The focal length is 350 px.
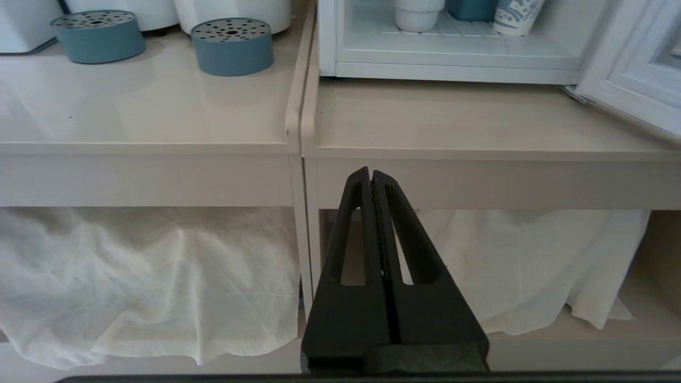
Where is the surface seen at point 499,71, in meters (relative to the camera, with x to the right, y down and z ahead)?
(0.221, -0.171, 0.470)

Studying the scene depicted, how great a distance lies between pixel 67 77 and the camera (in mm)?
507

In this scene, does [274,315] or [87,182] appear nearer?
[87,182]

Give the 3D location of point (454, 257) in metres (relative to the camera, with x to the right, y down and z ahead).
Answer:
(0.226, 0.120, 0.670)

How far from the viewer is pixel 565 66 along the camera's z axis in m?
0.465

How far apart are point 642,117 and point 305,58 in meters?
0.413

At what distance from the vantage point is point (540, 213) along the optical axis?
24.03 inches

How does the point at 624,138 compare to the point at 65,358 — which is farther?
the point at 65,358

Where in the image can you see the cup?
[418,12]

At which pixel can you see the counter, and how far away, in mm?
(452,117), 436 mm

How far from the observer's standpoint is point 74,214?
0.678 meters

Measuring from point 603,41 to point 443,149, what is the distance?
0.794 ft

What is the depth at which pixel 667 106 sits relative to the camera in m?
0.341

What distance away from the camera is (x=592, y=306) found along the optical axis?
0.730 m

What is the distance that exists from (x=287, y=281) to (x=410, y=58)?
0.484 m

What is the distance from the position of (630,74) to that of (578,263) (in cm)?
39.6

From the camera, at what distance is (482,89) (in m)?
0.490

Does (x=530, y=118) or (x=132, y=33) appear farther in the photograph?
(x=132, y=33)

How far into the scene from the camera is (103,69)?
53.0 centimetres
